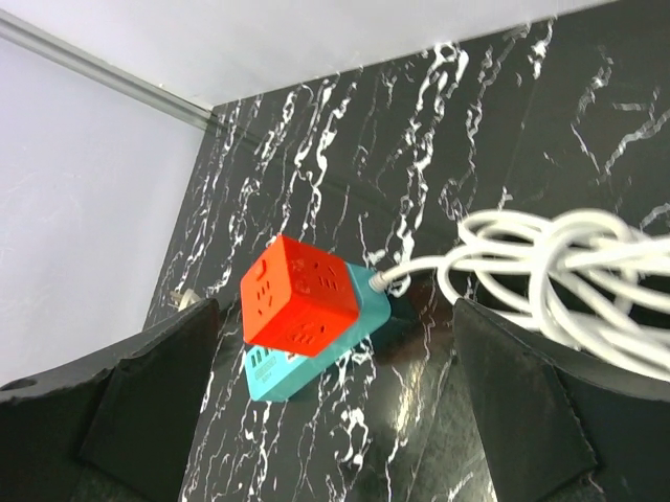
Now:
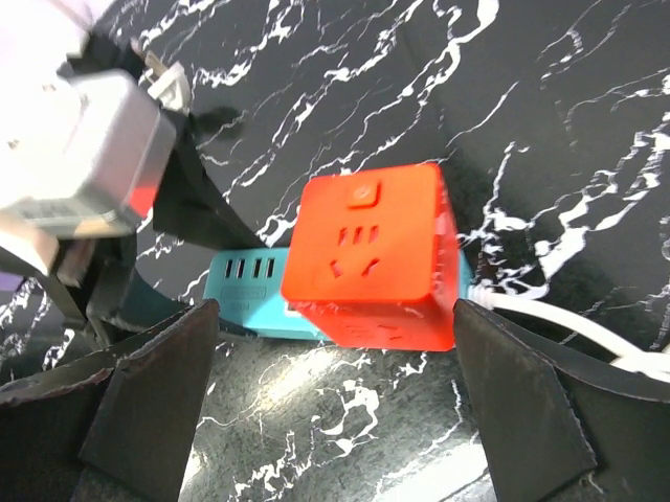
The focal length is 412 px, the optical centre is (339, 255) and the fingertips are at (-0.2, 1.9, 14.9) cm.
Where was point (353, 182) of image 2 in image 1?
[254, 268]
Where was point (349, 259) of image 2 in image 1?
[263, 304]
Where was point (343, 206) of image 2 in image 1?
[255, 281]
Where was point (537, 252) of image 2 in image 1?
[396, 261]
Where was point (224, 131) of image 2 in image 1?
[230, 312]
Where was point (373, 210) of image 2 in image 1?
[265, 275]
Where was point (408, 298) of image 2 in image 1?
[286, 301]
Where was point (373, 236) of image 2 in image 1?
[268, 286]
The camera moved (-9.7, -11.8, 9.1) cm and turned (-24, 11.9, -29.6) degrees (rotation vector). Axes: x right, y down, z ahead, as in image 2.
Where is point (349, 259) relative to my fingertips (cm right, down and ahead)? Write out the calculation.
Match in image 1: (263, 304)
Lens distortion: small
With the camera's turn undone = (263, 304) rotated by (24, -11.9, 29.6) degrees = (196, 57)
Disparity in y = 57 - 259 = -202 px
Pixels from centre = 57 - 255 = -198 px
Depth = (focal length * move down - pixels from centre * move ahead) / disparity = (412 * (-11.8) - (-198) * 9.1) / (-202) = (-4861.6 - (-1801.8)) / (-202) = -3059.8 / (-202) = 15.1 cm
Right of the camera = (x - centre x) * depth / focal length = (349 - 339) * 15.1 / 412 = 0.4 cm
Down from the camera = (y - centre y) * depth / focal length = (259 - 255) * 15.1 / 412 = 0.1 cm
Offset = (right, down, depth) - fingertips = (0.4, 0.1, 15.1) - (-0.2, 1.9, 14.9) = (0.6, -1.8, 0.2) cm
If I closed now, would that point be between the fingertips? maybe
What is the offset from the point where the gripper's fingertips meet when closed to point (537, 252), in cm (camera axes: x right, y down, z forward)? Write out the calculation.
Match in image 1: (396, 261)
Lens distortion: small
With the camera's turn undone = (396, 261) rotated by (24, -11.9, 29.6) degrees = (349, 95)
Disparity in x = 349 - 537 = -188 px
Pixels from centre = 349 - 339 = 10 px
Depth = (focal length * move right - pixels from centre * move ahead) / disparity = (412 * (-9.7) - 10 * 9.1) / (-188) = (-3996.4 - 91) / (-188) = -4087.4 / (-188) = 21.7 cm
Right of the camera = (x - centre x) * depth / focal length = (537 - 339) * 21.7 / 412 = 10.4 cm
Down from the camera = (y - centre y) * depth / focal length = (252 - 255) * 21.7 / 412 = -0.2 cm
Offset = (right, down, depth) - fingertips = (10.4, -0.2, 21.7) - (-0.2, 1.9, 14.9) = (10.6, -2.1, 6.8) cm
If I closed now, would that point be between the fingertips? no
